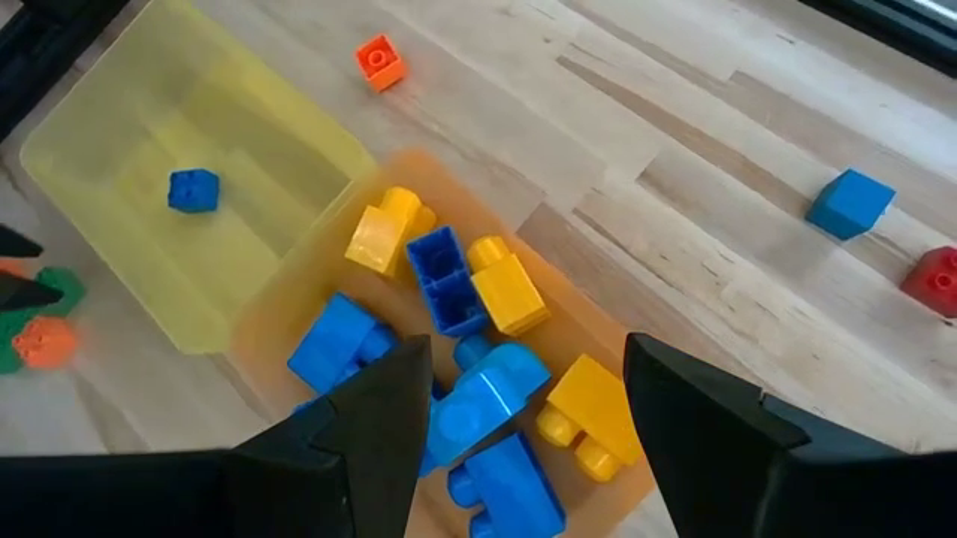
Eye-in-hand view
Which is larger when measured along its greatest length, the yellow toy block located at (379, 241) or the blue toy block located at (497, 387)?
blue toy block
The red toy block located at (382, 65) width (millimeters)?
32
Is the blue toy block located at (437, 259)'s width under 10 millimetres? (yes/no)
No
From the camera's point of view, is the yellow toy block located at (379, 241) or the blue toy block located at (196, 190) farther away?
blue toy block
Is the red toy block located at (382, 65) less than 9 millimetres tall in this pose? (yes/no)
No
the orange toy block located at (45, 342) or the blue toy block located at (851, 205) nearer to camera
blue toy block
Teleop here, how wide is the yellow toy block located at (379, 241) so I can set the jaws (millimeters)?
35
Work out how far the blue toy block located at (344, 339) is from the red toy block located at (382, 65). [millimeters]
224
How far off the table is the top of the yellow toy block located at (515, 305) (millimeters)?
66
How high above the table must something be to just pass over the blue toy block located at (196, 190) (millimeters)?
28
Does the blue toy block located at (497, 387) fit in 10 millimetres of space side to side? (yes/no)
No
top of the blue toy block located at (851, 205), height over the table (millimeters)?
32
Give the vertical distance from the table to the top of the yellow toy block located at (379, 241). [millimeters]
66
